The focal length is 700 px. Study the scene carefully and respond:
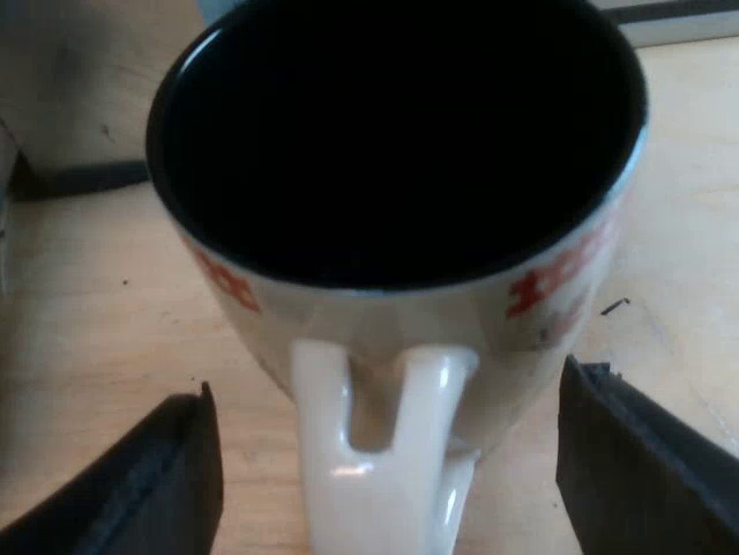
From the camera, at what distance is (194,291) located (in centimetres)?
23.7

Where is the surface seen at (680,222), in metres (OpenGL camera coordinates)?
(0.099, 0.022, -0.235)

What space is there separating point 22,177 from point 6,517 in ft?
0.429

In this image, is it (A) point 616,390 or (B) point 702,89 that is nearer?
(A) point 616,390

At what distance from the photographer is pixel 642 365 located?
20.2cm

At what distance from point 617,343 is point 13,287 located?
0.659 ft

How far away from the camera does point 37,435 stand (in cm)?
20.8

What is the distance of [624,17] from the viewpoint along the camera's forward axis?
0.297 metres

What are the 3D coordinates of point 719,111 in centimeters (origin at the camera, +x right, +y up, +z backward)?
(12.7, 6.7, -26.7)

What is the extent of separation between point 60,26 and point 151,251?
0.254ft

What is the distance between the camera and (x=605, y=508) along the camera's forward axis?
10.1 cm

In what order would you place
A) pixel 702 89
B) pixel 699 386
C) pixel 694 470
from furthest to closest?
pixel 702 89 → pixel 699 386 → pixel 694 470

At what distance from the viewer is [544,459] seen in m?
0.187

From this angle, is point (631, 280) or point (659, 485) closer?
point (659, 485)

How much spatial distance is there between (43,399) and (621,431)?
7.17 inches

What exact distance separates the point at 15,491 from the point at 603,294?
18.0 centimetres

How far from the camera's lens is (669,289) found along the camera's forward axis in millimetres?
218

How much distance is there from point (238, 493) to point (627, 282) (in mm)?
132

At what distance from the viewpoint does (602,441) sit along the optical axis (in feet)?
0.331

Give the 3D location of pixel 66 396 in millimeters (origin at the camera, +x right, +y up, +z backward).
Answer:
(-95, -32, -216)

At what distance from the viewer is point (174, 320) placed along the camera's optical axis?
230 millimetres

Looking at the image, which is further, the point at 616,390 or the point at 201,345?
the point at 201,345

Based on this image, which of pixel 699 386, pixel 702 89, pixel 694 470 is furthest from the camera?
pixel 702 89
